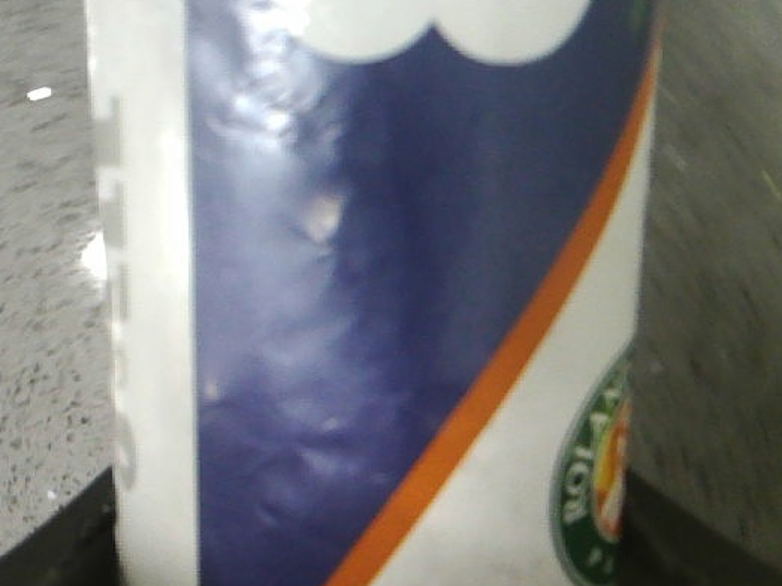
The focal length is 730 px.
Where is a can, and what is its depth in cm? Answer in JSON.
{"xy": [374, 162], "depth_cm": 7.0}
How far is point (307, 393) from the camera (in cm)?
7.5
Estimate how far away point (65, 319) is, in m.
0.210
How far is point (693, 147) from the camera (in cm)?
18.7
